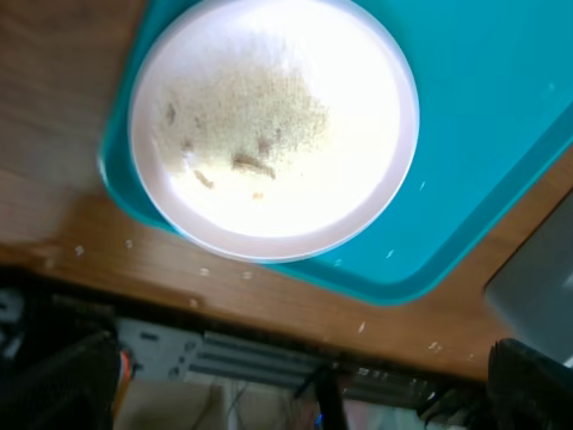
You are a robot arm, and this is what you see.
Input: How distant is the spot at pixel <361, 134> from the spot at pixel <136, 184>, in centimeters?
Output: 16.1 cm
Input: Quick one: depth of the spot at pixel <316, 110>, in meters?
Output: That's 0.257 m.
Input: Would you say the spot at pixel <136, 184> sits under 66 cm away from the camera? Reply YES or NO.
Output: YES
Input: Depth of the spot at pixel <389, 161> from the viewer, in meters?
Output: I'd estimate 0.285 m.
